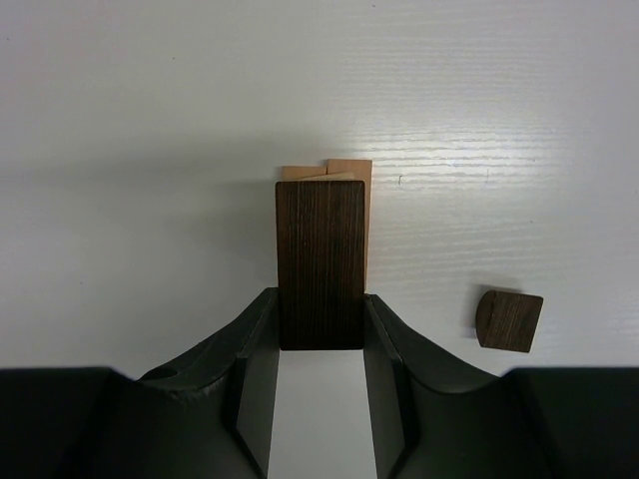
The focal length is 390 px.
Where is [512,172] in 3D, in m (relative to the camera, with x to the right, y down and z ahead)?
(0.109, -0.042, 0.229)

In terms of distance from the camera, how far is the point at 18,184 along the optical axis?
23.0cm

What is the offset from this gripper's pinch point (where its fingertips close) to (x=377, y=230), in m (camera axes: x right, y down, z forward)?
(0.033, -0.030, 0.086)

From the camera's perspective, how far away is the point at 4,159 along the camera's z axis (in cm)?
22.8

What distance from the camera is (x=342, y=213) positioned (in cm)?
13.0

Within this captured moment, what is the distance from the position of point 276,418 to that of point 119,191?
17.3 cm

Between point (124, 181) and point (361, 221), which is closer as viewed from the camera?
point (361, 221)

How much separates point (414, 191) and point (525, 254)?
0.079m

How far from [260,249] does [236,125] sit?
7.4 centimetres

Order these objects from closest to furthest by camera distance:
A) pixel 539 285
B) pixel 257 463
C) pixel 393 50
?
pixel 257 463 < pixel 393 50 < pixel 539 285

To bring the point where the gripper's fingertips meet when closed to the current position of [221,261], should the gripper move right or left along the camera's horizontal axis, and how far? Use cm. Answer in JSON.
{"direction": "left", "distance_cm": 6.1}

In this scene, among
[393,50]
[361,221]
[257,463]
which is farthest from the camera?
[393,50]

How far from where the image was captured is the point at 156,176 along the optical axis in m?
0.229

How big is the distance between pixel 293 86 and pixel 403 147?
0.072 metres

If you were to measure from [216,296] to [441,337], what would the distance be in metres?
0.143

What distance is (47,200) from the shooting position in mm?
232

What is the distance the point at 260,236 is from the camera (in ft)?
0.772

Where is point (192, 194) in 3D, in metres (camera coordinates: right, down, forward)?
(-0.079, -0.030, 0.231)

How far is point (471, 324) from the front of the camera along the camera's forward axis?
0.245m

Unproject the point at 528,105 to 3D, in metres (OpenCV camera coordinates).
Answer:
(0.115, -0.080, 0.222)

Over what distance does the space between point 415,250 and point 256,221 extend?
0.319ft

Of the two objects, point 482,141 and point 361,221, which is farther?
point 482,141

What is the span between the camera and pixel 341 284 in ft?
0.439

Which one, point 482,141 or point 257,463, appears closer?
point 257,463

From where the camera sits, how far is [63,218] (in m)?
0.234

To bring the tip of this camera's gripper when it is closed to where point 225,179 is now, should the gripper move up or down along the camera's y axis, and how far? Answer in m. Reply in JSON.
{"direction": "up", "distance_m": 0.060}

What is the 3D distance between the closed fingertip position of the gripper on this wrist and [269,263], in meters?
0.096
